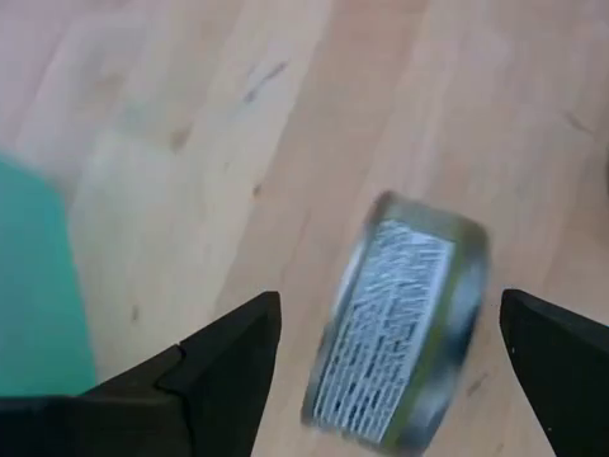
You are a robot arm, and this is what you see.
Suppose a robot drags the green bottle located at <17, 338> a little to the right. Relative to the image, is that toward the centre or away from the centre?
Toward the centre

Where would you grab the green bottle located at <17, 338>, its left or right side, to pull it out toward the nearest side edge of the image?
Left

